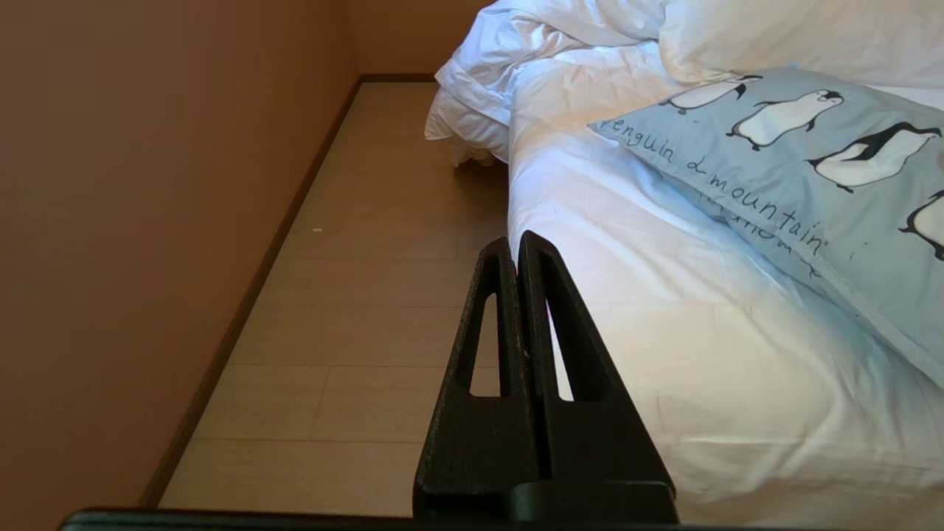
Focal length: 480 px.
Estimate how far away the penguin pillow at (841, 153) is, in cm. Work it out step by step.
Real span ~ 23.5 cm
Edges: (766, 256), (885, 93)
Apparent span = sqrt((885 - 766)**2 + (256 - 93)**2) = 202 px
Depth = focal length * real span / apparent span = 480 * 23.5 / 202 = 55.8 cm
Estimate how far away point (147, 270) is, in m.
0.967
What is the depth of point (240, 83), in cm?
134.1
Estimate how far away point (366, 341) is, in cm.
127.9
